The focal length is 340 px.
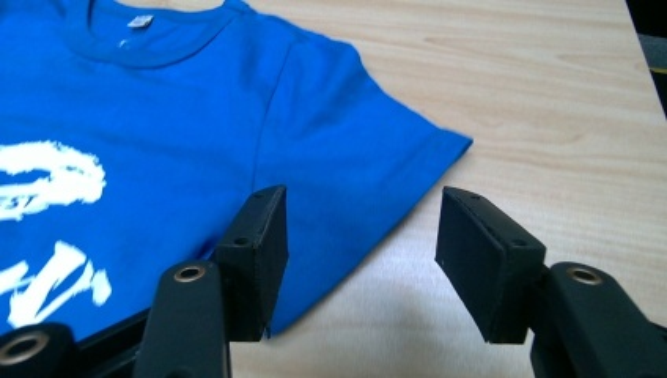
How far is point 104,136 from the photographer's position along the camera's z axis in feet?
0.566

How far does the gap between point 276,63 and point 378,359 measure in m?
0.159

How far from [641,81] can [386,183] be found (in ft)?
0.503

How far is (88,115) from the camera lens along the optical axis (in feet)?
0.597

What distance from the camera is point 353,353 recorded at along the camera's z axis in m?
0.117

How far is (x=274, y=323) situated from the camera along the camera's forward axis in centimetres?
12.2

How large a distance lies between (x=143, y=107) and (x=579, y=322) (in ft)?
0.655

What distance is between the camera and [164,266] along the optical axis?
0.132m

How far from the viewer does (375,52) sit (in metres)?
0.205

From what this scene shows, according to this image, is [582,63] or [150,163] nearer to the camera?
[150,163]

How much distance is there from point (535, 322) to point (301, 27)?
0.214 metres

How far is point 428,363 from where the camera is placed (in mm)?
114

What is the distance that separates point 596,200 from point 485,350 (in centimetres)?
8.3

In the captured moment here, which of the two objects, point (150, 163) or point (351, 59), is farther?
point (351, 59)

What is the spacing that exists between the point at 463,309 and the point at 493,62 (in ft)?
0.471

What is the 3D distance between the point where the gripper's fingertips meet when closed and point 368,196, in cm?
3.6

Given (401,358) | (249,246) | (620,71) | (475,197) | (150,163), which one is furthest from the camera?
(620,71)

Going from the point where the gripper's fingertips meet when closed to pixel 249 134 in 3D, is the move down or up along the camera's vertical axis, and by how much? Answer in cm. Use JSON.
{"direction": "up", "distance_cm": 3.3}

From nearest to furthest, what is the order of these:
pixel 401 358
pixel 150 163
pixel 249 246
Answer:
pixel 249 246
pixel 401 358
pixel 150 163

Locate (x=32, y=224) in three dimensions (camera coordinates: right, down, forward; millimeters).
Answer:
(-132, 16, 149)

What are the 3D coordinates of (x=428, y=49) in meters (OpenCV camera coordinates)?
(0.057, -0.083, 0.204)

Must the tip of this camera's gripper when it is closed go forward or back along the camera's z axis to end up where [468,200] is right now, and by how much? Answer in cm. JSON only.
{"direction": "back", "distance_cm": 2.6}

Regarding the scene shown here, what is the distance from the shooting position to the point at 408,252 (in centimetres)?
13.6

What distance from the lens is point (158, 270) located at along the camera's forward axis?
5.20 inches

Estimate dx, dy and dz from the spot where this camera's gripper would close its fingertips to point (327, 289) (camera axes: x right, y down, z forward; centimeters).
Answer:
(-1.1, 3.1, 1.6)

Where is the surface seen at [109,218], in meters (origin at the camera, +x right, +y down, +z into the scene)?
(-0.098, 0.013, 0.148)

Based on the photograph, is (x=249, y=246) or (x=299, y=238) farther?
(x=299, y=238)
